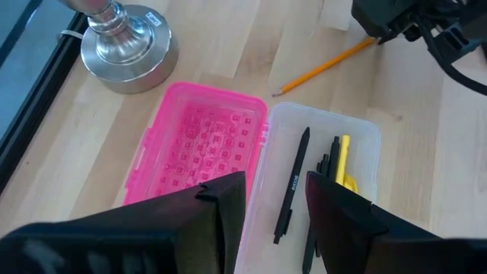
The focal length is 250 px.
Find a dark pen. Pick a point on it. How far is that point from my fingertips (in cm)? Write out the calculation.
Where the fingertips would meet: pixel (268, 182), depth ≈ 11.0 cm
Dark pen: pixel (286, 211), depth ≈ 29.4 cm
Forward = object depth - fingertip depth = 29.4 - 11.0 = 18.4 cm
Right of the fingertips ≈ 3.9 cm
Down from the fingertips ≈ 6.7 cm
Straight-line distance = √(forward² + right² + down²) = √(18.4² + 3.9² + 6.7²) = 20.0 cm
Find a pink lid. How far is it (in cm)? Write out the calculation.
Pixel: (200, 144)
Edges: (141, 140), (256, 163)
Apparent size = √((256 - 141)² + (163 - 140)²) = 117 px
Physical size ≈ 14.8 cm
Distance = focal length × physical size / apparent size = 250 × 14.8 / 117 = 31.6 cm
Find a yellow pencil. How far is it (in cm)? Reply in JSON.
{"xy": [366, 43], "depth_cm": 36.5}
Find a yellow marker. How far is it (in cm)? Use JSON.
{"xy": [345, 138], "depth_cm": 31.6}
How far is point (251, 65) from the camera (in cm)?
36.2
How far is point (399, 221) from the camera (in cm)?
6.4
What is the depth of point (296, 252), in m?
0.286
